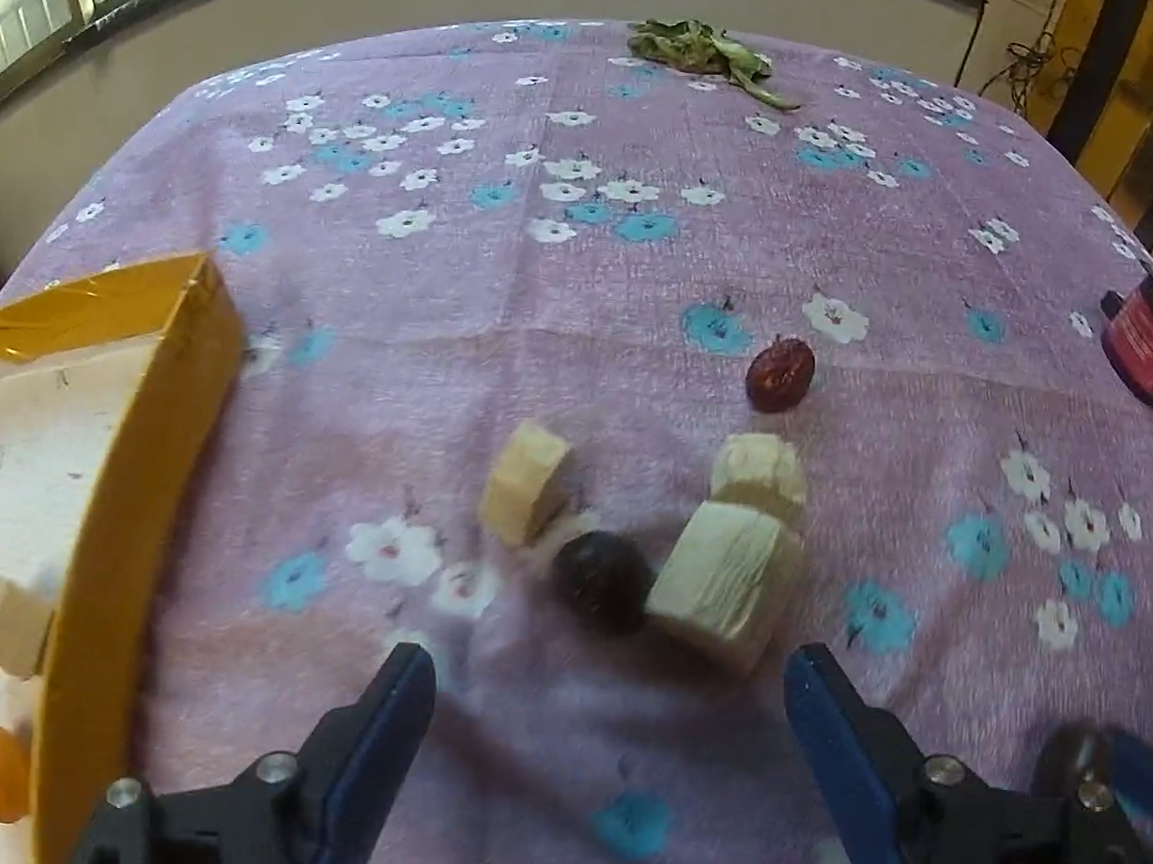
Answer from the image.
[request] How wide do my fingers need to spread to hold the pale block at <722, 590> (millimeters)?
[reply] 29 millimetres
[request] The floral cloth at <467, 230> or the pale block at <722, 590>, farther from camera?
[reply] The floral cloth
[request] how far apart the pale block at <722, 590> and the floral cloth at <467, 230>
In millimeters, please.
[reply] 184 millimetres
